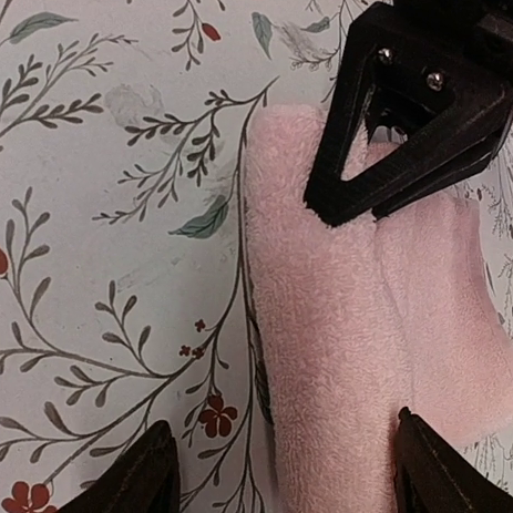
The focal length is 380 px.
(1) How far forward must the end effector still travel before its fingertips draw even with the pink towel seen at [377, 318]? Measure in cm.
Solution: 3.2 centimeters.
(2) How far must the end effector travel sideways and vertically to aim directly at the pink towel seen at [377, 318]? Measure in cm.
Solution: Right by 2.9 centimeters; up by 1.7 centimeters.
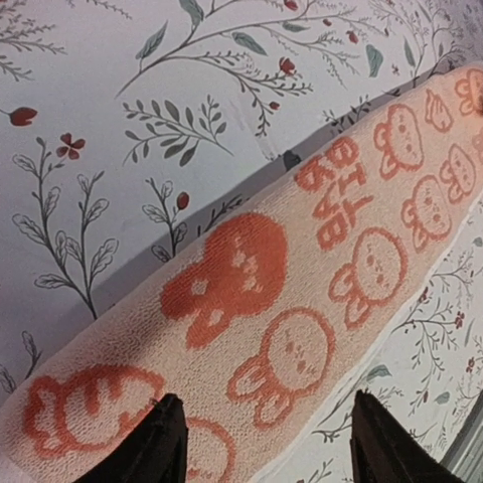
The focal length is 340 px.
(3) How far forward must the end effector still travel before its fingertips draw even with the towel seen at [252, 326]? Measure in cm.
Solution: 6.1 centimeters.
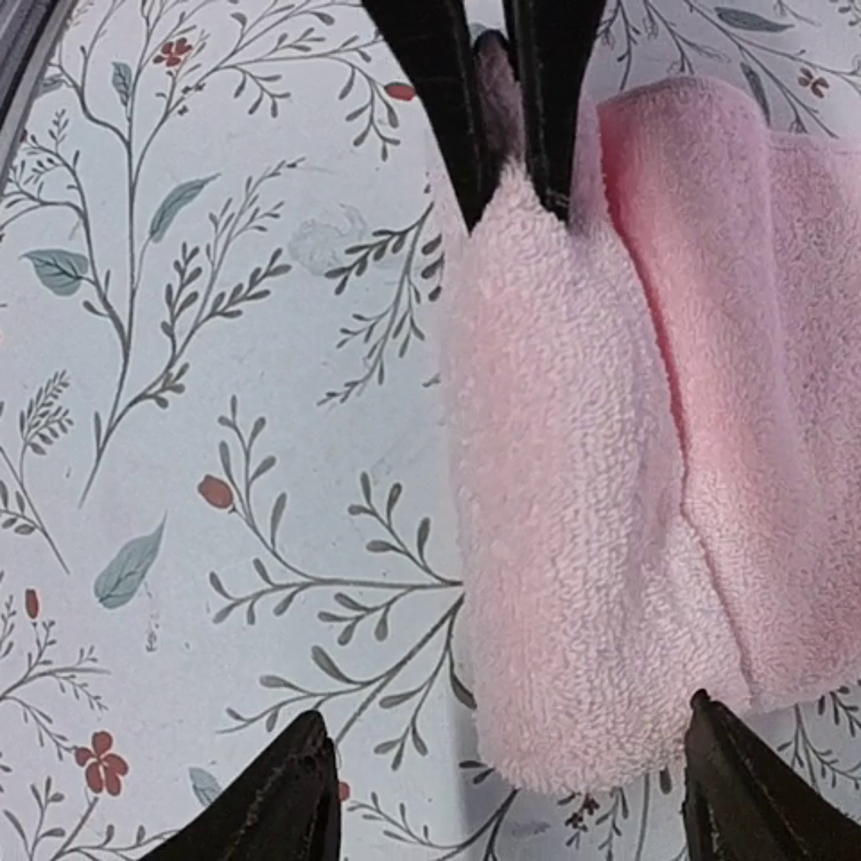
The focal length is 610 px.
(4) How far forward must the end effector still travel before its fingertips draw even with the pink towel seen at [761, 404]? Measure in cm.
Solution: 6.3 centimeters.
